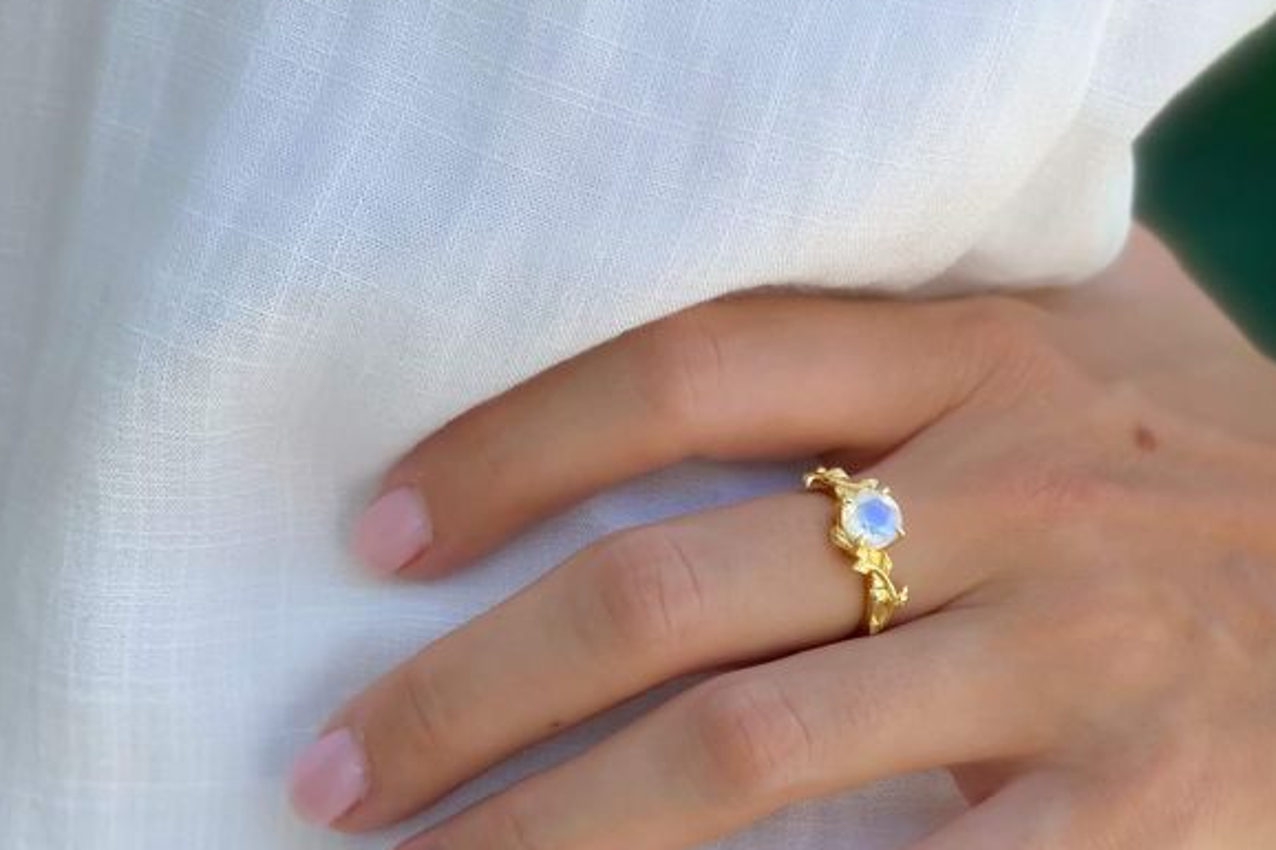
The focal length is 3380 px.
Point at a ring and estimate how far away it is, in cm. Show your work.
Pixel: (864, 535)
Opposite edges: (842, 469), (888, 619)
Span in the image = √((888 − 842)² + (619 − 469)²) = 157 px
Real span ≈ 2.0 cm
Distance from the camera = focal length × real span ÷ span in the image = 3380 × 2.0 ÷ 157 = 43.1 cm
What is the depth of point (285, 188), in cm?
39.5
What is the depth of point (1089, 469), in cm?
44.8
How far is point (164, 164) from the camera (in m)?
0.40
